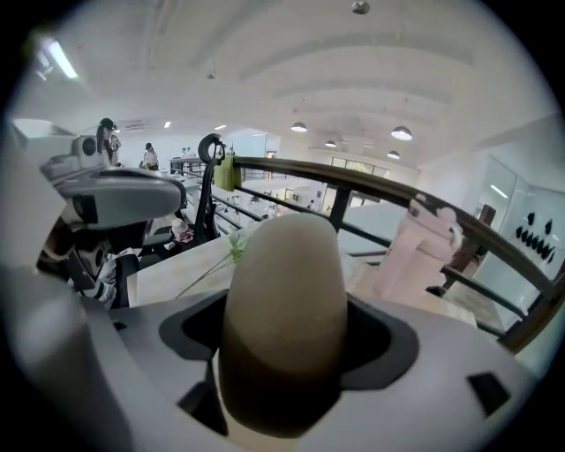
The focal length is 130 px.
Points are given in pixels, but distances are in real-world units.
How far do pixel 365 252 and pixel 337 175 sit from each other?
1758mm

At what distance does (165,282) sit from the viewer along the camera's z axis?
0.259 m

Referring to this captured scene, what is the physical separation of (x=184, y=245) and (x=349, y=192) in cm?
107.7

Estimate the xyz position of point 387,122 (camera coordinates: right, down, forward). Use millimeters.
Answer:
(3693, -3820, 3299)

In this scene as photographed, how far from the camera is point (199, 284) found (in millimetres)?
282

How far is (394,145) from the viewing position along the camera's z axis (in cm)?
407.9

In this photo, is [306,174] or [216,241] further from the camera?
[306,174]

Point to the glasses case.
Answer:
[282, 327]

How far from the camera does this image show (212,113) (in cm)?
318.5

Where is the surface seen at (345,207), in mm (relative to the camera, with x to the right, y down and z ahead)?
(256, -88, 525)

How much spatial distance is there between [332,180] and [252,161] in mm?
531

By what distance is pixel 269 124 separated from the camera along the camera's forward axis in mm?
4285

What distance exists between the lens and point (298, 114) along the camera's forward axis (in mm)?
4499

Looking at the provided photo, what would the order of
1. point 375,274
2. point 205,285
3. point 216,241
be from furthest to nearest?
1. point 216,241
2. point 375,274
3. point 205,285

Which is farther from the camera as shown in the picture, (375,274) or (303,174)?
(303,174)

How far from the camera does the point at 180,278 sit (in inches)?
11.20

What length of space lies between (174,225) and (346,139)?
23.131 feet

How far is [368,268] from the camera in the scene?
400mm
